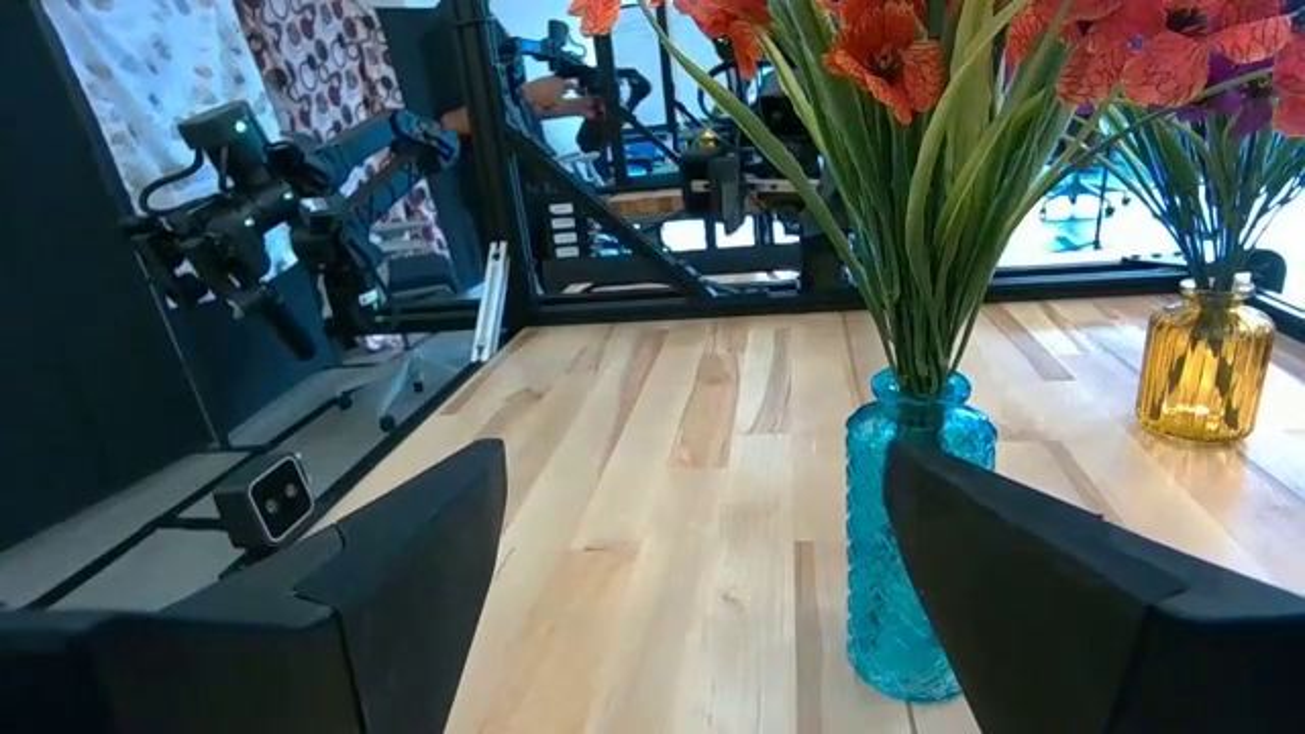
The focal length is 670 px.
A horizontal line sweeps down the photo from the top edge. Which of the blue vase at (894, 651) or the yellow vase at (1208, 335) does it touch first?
the yellow vase
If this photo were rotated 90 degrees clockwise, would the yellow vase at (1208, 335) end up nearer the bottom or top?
bottom
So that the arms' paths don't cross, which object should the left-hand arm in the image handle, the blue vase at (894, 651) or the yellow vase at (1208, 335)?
the blue vase
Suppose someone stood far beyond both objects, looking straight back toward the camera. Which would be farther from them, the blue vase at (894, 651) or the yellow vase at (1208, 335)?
the blue vase
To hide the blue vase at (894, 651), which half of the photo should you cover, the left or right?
right
